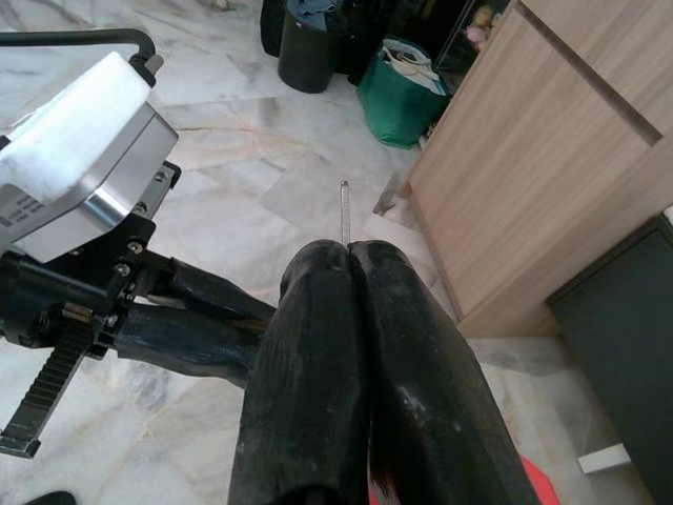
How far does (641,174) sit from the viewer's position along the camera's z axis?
748 mm

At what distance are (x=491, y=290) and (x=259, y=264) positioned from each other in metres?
0.588

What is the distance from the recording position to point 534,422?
108.4 cm

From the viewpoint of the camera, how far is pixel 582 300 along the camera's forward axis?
97.1 centimetres

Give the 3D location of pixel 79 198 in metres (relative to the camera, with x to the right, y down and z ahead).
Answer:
(-0.059, -0.011, 0.097)

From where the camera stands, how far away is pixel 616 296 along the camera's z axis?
902mm

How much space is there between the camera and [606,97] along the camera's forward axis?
78.1 centimetres

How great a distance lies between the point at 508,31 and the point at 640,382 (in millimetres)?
829

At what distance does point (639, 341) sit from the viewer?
2.814ft

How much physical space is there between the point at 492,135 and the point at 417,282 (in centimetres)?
108.0

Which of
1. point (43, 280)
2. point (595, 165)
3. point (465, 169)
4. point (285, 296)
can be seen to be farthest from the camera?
point (465, 169)

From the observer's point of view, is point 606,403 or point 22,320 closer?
point 22,320

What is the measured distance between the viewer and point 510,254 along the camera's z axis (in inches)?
38.39

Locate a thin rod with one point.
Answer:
(345, 211)

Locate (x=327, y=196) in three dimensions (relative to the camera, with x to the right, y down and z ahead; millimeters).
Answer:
(-27, -167, 1365)

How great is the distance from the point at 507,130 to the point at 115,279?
1.025 metres

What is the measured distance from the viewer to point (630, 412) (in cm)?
86.7

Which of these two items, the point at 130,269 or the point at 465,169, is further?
the point at 465,169
